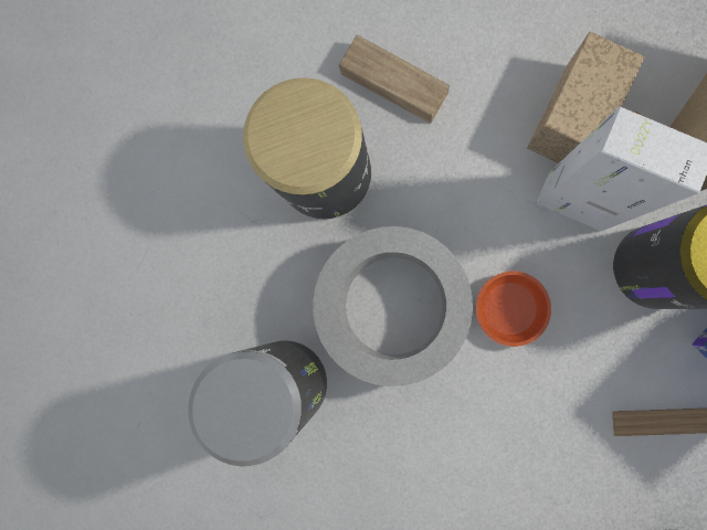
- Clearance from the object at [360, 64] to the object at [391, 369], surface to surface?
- 9 cm
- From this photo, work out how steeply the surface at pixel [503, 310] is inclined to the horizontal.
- 0°
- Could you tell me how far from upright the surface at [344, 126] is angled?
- 90°
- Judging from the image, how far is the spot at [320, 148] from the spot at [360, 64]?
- 13 cm
